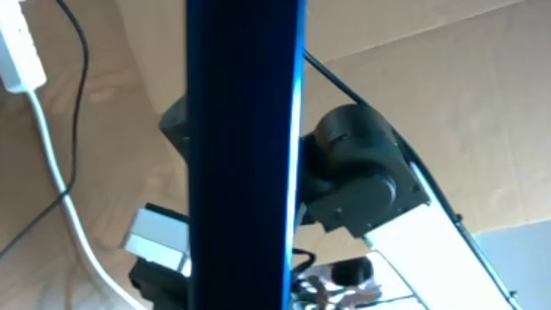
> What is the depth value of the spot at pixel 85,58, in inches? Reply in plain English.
The distance between the lens and the spot at pixel 85,58 is 30.4 in.
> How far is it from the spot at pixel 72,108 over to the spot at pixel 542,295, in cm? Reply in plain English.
As the crow flies, the spot at pixel 72,108 to the spot at pixel 542,295 is 366.7 cm.
